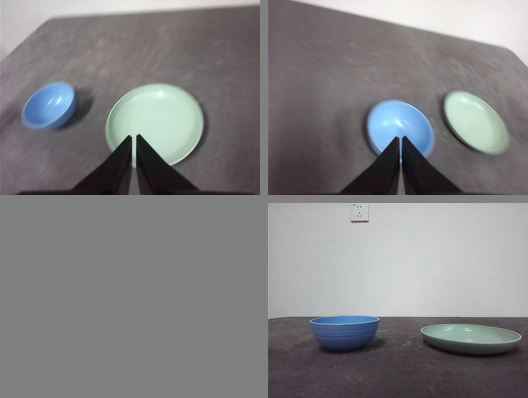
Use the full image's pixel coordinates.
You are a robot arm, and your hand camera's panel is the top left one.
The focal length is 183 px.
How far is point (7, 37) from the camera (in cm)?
124.8
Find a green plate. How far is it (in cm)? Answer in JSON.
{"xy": [156, 122], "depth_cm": 39.8}
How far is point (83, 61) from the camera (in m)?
0.62
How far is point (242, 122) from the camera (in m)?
0.35
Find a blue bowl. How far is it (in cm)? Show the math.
Position in the image: (50, 105)
Endpoints: (24, 105), (76, 105)
Size in pixels = 76 - 24 = 52 px
Actual size ≈ 13.6 cm
Distance from the camera = focal length * actual size / size in pixels = 183 * 13.6 / 52 = 47.9 cm
